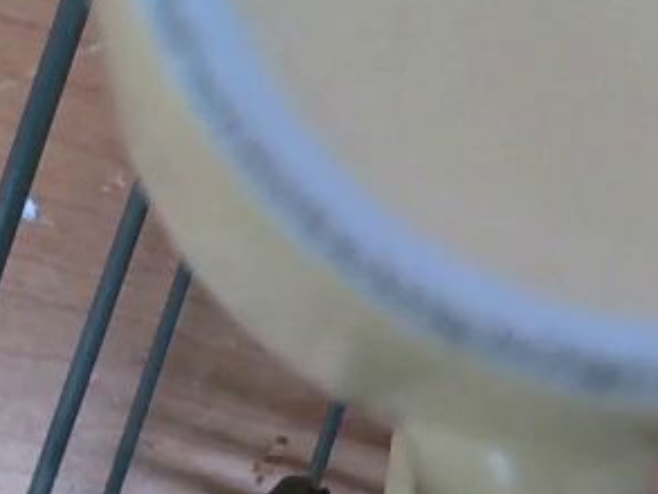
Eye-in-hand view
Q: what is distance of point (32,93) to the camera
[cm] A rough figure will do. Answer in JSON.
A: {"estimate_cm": 17}
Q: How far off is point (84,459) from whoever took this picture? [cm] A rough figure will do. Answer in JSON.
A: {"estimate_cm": 17}
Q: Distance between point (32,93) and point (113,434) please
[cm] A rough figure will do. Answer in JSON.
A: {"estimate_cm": 6}
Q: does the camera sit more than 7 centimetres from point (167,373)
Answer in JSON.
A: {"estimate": true}
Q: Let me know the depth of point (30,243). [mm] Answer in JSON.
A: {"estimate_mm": 168}
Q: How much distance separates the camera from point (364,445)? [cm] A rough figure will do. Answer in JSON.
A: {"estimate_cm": 16}
